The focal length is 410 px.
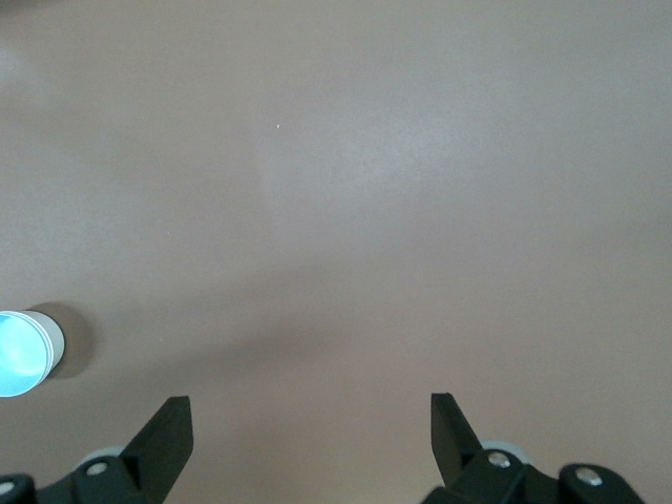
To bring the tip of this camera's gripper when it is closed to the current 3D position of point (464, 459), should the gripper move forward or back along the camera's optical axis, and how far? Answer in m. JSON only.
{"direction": "back", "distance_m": 0.051}

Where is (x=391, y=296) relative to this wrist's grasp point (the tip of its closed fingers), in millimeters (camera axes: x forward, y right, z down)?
(461, 91, 6)

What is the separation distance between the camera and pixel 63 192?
60.0cm

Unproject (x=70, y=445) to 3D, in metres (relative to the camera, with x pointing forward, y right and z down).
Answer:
(0.651, -0.434, 0.311)

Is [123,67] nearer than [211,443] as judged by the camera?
Yes

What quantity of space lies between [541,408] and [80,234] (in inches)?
30.36

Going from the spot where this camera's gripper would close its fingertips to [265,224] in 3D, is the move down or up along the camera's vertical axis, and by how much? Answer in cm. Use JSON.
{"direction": "up", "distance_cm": 10.4}

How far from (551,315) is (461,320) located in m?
0.14

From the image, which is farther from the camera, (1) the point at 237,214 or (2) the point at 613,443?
(2) the point at 613,443

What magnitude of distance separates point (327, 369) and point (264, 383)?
0.10 meters

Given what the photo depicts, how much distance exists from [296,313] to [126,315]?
26.4cm

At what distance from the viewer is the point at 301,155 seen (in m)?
0.60

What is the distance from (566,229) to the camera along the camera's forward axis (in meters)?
0.61

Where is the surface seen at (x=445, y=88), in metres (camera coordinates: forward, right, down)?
(0.587, 0.155, -0.240)

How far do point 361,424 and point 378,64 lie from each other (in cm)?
55.2

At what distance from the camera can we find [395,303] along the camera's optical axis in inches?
24.66

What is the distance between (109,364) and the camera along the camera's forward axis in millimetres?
635

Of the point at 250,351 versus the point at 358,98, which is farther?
the point at 250,351

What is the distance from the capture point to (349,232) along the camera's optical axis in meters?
0.61

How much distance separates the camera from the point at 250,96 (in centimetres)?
58.6

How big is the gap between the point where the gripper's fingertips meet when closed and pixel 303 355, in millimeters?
485

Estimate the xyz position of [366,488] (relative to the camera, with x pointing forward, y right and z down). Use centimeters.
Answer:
(66.6, 4.7, 38.8)

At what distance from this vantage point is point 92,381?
63.8 cm

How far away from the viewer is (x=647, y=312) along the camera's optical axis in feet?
2.08

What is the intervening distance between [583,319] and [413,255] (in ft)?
0.95
